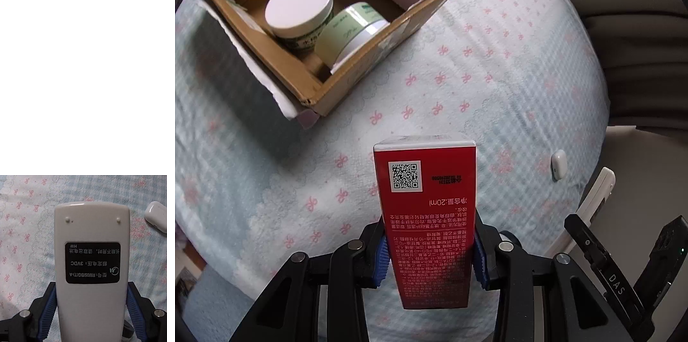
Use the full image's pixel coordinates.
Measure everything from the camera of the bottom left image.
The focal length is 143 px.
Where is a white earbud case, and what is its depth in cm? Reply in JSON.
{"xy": [160, 216], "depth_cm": 20.8}
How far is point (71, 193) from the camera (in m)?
0.248
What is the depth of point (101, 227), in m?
0.094
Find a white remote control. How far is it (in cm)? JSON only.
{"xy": [92, 276], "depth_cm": 9.6}
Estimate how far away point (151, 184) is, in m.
0.232
